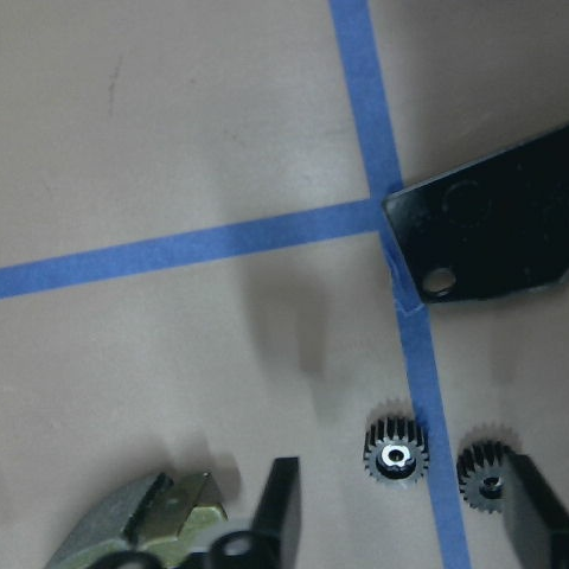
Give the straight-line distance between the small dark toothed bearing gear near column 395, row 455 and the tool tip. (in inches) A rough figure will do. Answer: Close to 1 inch.
